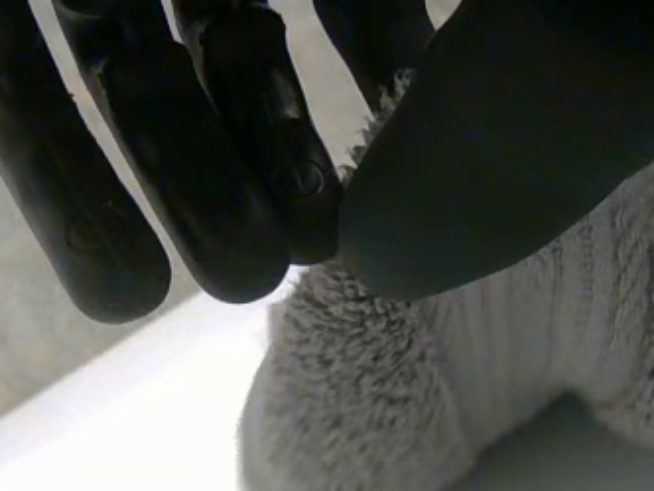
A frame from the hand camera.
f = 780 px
<question>Taking depth into account, what's the distance between the point at <24, 294> and the point at <99, 430>?
1: 4.7 inches
2: 8.5 inches</question>
<answer>2</answer>
<question>Give me the depth of the point at <58, 338>.
1: 26.2 inches
2: 48.9 inches
3: 169.7 inches
4: 91.1 inches</question>
<answer>1</answer>
<question>Does the point at <85, 365> fall at a range of less than 40 inches from the camera?
1: Yes
2: No</question>
<answer>1</answer>
<question>Which object lies further away from the lens, the point at <24, 294> or the point at <99, 430>?
1: the point at <99, 430>
2: the point at <24, 294></question>
<answer>2</answer>
<question>How do the point at <36, 381> and the point at <229, 348> compare, which is closer to the camera?
1: the point at <36, 381>
2: the point at <229, 348></question>
<answer>2</answer>
<question>If you measured straight from the point at <36, 381> to the point at <85, 365> with a ruler, what would you get?
1: 0.8 inches
2: 2.6 inches
3: 1.2 inches
4: 1.8 inches</question>
<answer>4</answer>
<question>Let me check the distance from the point at <229, 348> to the point at <58, 338>.
1: 9.5 inches
2: 18.2 inches</question>
<answer>1</answer>
